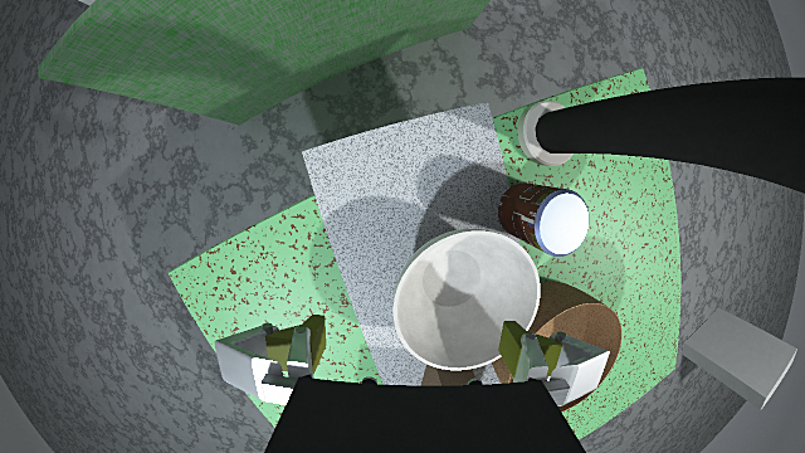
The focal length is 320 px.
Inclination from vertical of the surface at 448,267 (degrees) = 90
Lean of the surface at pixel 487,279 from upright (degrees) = 42
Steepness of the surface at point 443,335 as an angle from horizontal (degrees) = 61
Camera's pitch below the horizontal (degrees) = 78
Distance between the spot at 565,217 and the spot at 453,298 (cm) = 19.1
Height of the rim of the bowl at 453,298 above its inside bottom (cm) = 8.8
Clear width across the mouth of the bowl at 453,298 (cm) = 16.2
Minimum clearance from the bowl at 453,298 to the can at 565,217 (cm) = 1.2
